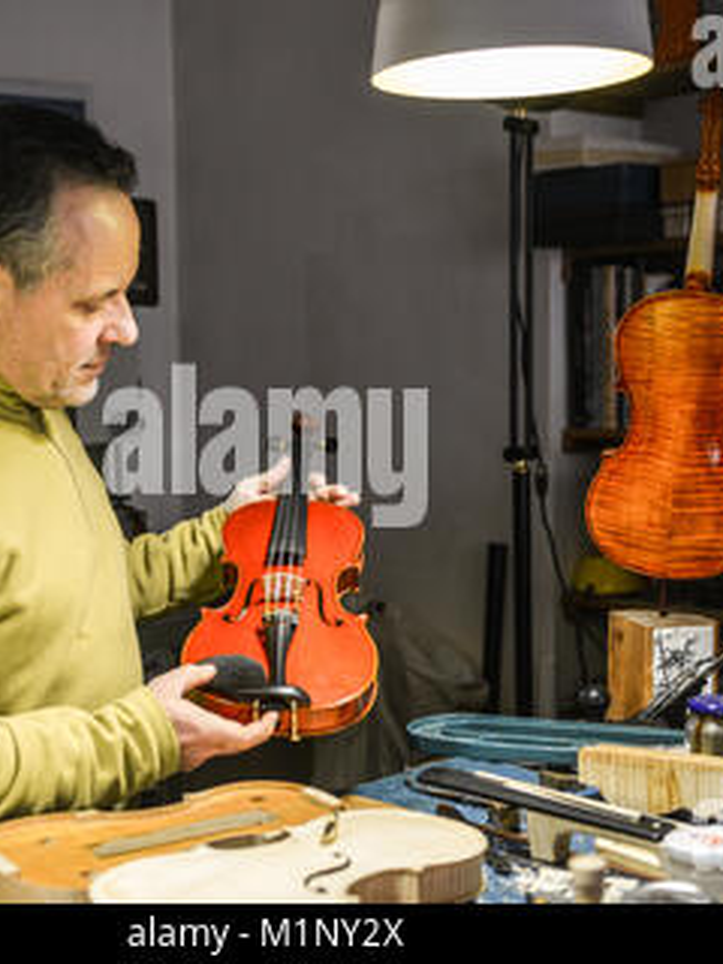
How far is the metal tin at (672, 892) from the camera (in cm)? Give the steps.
Opposite edges: (621, 898), (711, 898)
Physical span: about 7.5 cm
Span in pixels = 711 - 621 = 90 px
Focal length: about 1300 px
Distance from the camera = focal length * physical span / span in pixels = 1300 * 7.5 / 90 = 108.3 cm
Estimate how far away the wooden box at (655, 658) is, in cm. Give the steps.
Opposite edges: (606, 649), (719, 649)
Physical span: about 16.3 cm
Span in pixels = 719 - 606 = 113 px
Distance from the camera = focal length * physical span / span in pixels = 1300 * 16.3 / 113 = 187.5 cm
